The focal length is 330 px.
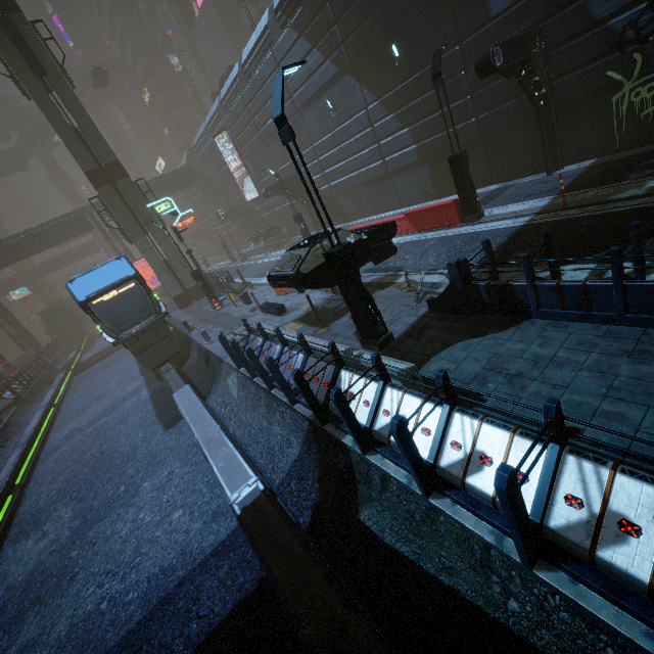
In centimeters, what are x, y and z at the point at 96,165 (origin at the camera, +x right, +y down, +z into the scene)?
(-1435, -1008, 2036)

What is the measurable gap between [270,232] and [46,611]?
98.7ft

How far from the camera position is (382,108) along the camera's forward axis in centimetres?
1772

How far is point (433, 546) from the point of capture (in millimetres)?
4023

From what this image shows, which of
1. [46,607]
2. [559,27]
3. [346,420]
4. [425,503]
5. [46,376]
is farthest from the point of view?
[46,376]

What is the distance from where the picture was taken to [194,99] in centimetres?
5988

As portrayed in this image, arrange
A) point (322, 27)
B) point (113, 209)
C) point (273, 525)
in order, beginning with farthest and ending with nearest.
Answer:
point (113, 209), point (322, 27), point (273, 525)

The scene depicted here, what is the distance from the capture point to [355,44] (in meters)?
16.8

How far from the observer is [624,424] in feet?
12.4

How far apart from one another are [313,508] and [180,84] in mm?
74555

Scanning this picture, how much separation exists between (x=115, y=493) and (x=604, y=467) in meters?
11.2

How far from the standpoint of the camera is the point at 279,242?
112ft

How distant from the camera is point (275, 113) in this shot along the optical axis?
5840 mm

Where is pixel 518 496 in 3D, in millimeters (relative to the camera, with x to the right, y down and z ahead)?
(1582, 1396, 2699)

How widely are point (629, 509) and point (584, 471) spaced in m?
0.37

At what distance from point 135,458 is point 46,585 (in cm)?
356

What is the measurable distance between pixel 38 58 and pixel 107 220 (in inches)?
936

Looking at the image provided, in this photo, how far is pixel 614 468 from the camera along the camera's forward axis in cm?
278

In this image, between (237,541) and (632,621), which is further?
(237,541)

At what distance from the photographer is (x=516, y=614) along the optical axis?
3197 millimetres

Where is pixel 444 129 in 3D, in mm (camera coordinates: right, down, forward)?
(5722, -9670, 15992)

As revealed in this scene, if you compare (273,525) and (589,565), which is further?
(273,525)

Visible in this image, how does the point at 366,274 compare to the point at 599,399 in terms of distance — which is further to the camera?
the point at 366,274
